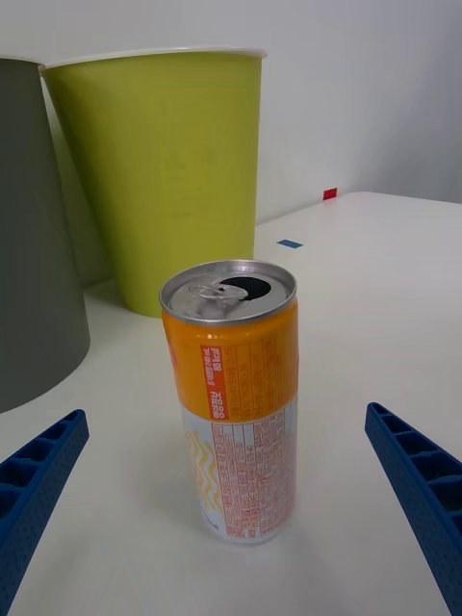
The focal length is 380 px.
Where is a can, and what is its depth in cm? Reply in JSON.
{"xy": [235, 395], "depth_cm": 13.7}
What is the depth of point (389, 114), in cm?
76.6
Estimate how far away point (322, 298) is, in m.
0.404
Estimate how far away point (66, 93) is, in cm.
28.9
